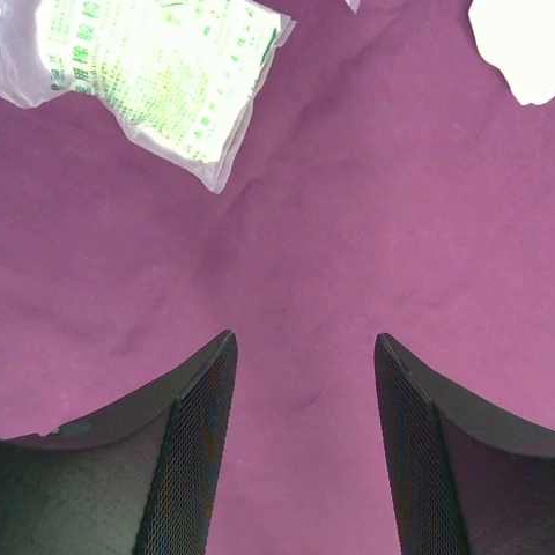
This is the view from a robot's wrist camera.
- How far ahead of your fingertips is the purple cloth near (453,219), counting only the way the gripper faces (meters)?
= 0.129
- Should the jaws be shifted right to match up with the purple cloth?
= Yes.
